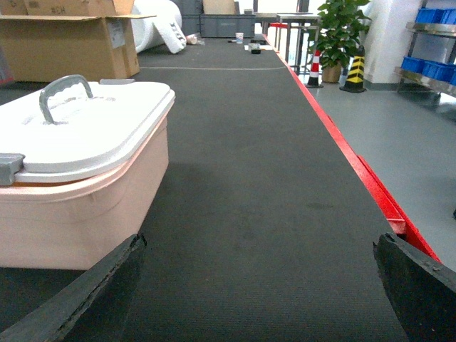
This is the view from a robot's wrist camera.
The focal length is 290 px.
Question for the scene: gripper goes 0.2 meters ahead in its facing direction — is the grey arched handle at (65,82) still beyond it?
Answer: yes
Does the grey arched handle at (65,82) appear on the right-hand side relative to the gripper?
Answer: no
